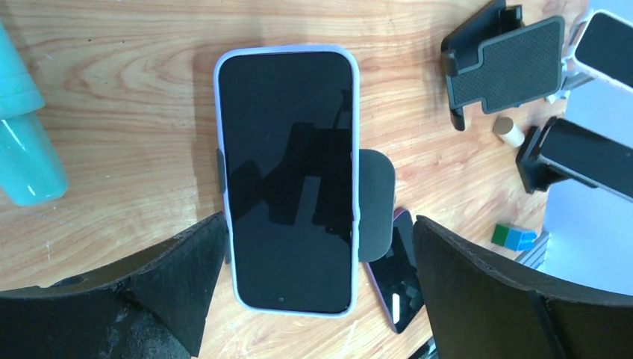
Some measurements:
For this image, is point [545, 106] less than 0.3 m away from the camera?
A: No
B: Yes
A: No

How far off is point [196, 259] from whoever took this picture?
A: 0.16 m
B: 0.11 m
B: 0.11 m

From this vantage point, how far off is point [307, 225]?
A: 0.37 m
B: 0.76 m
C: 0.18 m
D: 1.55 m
C: 0.18 m

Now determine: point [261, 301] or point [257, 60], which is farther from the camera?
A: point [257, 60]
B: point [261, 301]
B: point [261, 301]

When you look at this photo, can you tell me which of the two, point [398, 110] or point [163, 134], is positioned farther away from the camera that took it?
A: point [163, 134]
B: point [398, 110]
B: point [398, 110]

